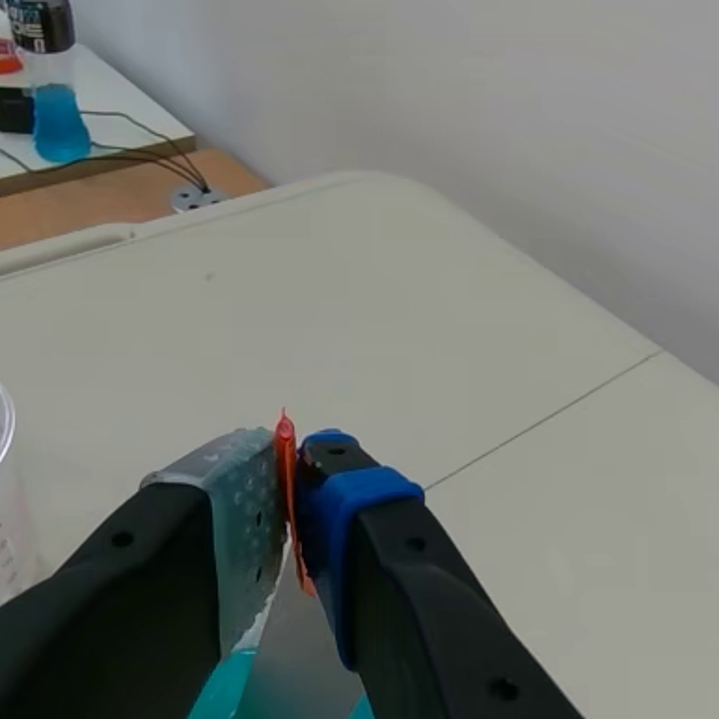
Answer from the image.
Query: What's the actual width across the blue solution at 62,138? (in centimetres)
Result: About 5.8 cm across.
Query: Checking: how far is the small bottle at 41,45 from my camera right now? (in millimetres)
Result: Roughly 814 mm from the viewpoint.
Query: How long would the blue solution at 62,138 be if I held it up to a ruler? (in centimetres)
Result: 9.1 cm or so.
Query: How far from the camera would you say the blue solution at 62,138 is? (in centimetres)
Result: Its depth is about 90.4 cm.
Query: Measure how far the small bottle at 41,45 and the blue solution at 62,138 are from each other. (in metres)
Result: 0.114 m
